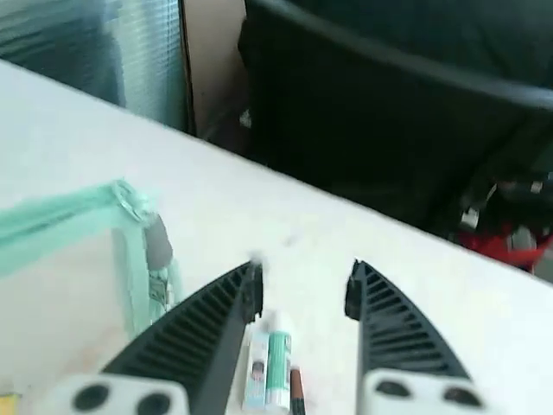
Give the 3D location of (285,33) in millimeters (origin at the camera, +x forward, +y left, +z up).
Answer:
(539, -1, 241)

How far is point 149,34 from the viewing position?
104.7cm

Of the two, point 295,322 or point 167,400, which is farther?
point 295,322

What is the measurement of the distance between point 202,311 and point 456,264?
0.432 metres

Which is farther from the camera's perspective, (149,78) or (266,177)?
(149,78)

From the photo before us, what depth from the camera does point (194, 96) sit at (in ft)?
3.798

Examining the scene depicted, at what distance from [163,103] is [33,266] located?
0.952 meters

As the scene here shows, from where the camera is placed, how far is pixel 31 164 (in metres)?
0.448

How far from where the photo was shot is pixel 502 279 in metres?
0.465

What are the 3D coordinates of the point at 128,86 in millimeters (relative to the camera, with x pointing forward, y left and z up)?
(1050, 421, 324)

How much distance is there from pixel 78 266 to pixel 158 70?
0.912m

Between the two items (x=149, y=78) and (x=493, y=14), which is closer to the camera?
(x=493, y=14)

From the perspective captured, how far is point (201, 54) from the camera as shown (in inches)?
43.85

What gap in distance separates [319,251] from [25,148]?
369mm

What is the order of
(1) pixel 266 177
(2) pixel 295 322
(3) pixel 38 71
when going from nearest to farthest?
(2) pixel 295 322
(1) pixel 266 177
(3) pixel 38 71

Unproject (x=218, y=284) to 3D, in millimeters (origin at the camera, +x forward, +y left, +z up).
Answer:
(115, 20, -23)

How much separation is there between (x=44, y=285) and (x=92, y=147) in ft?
0.678

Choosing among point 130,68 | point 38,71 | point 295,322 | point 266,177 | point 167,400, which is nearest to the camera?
point 167,400

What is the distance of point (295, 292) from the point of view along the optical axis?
39.3 centimetres

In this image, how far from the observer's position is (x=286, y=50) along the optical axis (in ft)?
1.895

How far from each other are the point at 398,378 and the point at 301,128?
0.655 m

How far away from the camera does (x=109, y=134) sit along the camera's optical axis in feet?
1.691

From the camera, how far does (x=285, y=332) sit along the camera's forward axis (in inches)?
14.04
